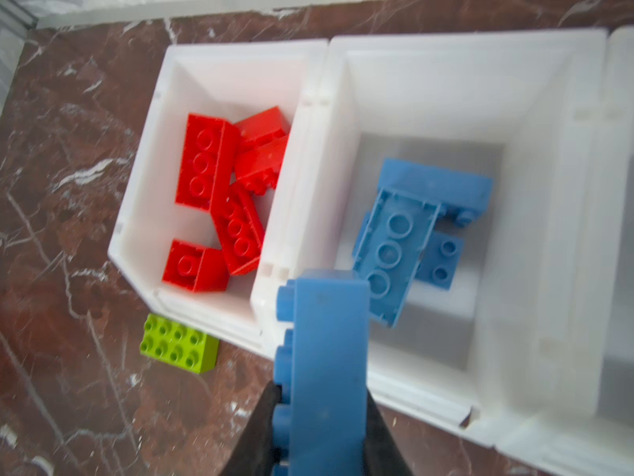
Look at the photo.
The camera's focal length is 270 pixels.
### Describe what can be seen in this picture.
A dark gripper holds a blue toy brick over white bins of red and blue bricks, with a green brick lying on a dark reddish-brown marbled surface.

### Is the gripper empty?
No, it is holding something.

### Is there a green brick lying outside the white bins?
Yes, there is.

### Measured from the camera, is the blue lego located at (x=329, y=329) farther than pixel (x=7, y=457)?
no

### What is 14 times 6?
It's 84.

